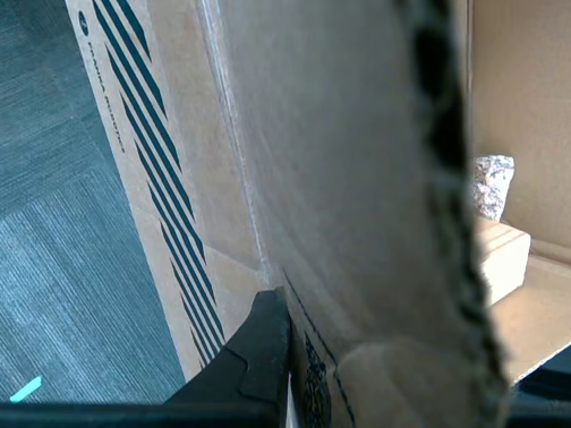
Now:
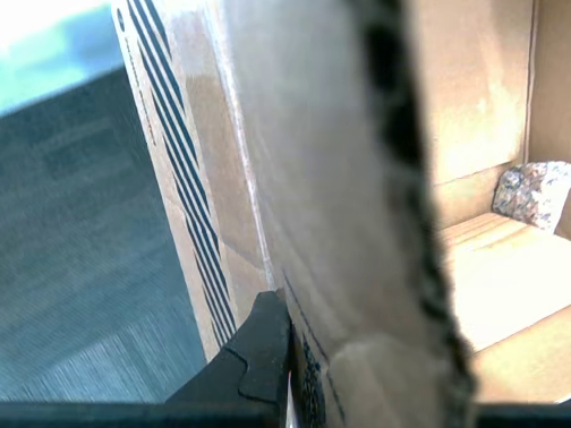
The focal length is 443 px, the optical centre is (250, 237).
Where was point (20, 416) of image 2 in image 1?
on the gripper
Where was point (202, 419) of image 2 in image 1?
on the gripper
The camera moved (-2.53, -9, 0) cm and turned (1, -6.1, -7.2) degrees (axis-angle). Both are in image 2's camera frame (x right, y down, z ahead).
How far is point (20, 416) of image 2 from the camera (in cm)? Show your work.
In image 1: it moves with the camera, so can't triangulate
Depth by eye ≈ 3.3 cm
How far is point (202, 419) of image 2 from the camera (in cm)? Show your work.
In image 1: it moves with the camera, so can't triangulate
Depth by eye ≈ 3.3 cm
